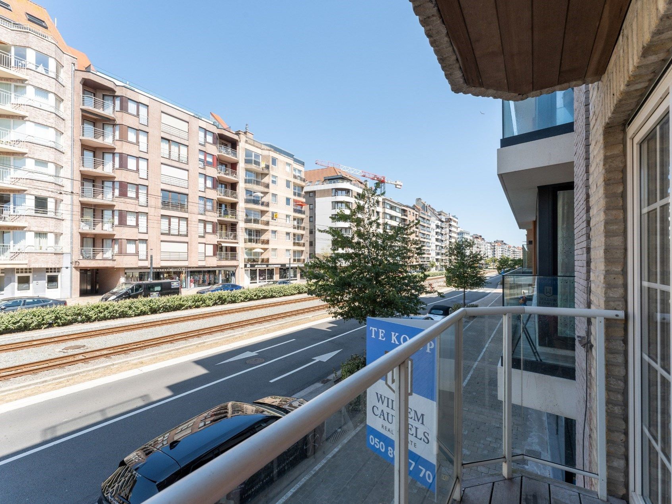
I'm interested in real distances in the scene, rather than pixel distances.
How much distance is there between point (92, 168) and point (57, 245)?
6713mm

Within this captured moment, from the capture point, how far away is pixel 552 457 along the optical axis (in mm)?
2560

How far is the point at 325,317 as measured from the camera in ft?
67.6

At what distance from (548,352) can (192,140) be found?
1489 inches

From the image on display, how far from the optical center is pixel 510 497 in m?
2.17

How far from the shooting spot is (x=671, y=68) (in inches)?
61.1

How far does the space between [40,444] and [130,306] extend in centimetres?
1193

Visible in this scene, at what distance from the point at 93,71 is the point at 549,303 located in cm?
3677

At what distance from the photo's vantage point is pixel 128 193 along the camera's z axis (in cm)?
3036

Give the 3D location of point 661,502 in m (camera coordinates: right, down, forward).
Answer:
(1.80, 1.39, 1.80)

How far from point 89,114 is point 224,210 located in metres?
14.4

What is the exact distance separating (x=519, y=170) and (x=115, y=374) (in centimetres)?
1289

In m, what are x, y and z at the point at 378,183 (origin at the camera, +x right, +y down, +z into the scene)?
(1.47, -2.35, 11.64)

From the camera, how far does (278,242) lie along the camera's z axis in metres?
45.8

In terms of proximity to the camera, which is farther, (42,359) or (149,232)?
(149,232)

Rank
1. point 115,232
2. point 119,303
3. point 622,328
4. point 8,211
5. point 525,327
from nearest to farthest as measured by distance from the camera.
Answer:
point 622,328 < point 525,327 < point 119,303 < point 8,211 < point 115,232

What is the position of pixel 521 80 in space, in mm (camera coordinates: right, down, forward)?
(1412, -1296, 2515)

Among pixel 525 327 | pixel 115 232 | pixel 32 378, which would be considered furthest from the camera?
pixel 115 232

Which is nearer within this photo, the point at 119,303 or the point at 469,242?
the point at 119,303

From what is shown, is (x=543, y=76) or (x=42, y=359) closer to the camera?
(x=543, y=76)

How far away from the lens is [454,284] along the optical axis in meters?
28.2

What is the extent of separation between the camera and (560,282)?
5.35 m

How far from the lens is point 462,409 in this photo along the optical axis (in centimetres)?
225
